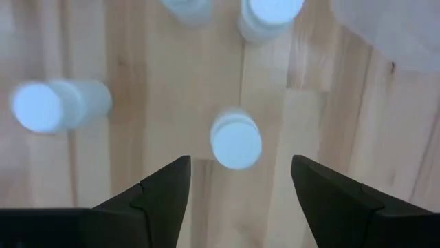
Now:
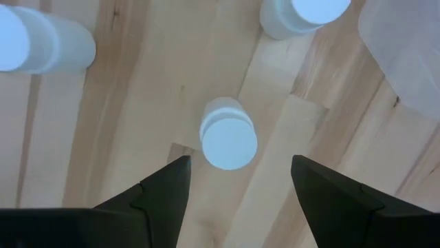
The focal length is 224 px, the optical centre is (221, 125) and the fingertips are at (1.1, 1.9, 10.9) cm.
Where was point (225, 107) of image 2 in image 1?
[226, 114]
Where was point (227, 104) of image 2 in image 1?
[228, 112]
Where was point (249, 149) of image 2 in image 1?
[254, 147]
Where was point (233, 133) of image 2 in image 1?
[237, 135]
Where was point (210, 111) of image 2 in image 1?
[216, 121]
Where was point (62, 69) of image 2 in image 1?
[89, 118]
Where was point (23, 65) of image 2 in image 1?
[60, 124]
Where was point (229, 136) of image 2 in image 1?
[234, 139]
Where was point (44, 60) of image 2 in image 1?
[75, 116]
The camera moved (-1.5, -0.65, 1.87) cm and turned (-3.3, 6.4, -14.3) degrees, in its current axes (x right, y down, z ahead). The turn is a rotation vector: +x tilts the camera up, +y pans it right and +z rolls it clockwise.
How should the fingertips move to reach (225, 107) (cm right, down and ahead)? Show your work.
In image 1: (226, 114)
Lens distortion: small
With the camera's turn undone = (226, 114) rotated by (3.3, -6.4, 14.3) degrees = (205, 100)
Shift in x = 205 − 225 = -20 px
Pixels from centre = 205 − 221 = -16 px
Depth = (focal length × move right − pixels from centre × move ahead) ÷ shift = (224 × (-1.5) − (-16) × 1.87) ÷ (-20) = (-336 − (-29.92)) ÷ (-20) = -306.08 ÷ (-20) = 15.3 cm
Right of the camera = (x − centre x) × depth ÷ focal length = (225 − 221) × 15.3 ÷ 224 = 0.3 cm
Down from the camera = (y − centre y) × depth ÷ focal length = (107 − 125) × 15.3 ÷ 224 = -1.2 cm
Offset = (right, down, depth) − fingertips = (0.3, -1.2, 15.3) − (1.1, 1.9, 10.9) = (-0.8, -3.1, 4.4) cm
If I closed now, would that point be between the fingertips? no
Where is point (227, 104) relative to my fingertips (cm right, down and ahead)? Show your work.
In image 1: (228, 112)
Lens distortion: small
With the camera's turn undone = (228, 112) rotated by (3.3, -6.4, 14.3) degrees = (208, 98)
Shift in x = 208 − 227 = -19 px
Pixels from centre = 208 − 221 = -13 px
Depth = (focal length × move right − pixels from centre × move ahead) ÷ shift = (224 × (-1.5) − (-13) × 1.87) ÷ (-19) = (-336 − (-24.31)) ÷ (-19) = -311.69 ÷ (-19) = 16.4 cm
Right of the camera = (x − centre x) × depth ÷ focal length = (227 − 221) × 16.4 ÷ 224 = 0.4 cm
Down from the camera = (y − centre y) × depth ÷ focal length = (104 − 125) × 16.4 ÷ 224 = -1.5 cm
Offset = (right, down, depth) − fingertips = (0.4, -1.5, 16.4) − (1.1, 1.9, 10.9) = (-0.7, -3.4, 5.5) cm
If I closed now, would that point be between the fingertips? no
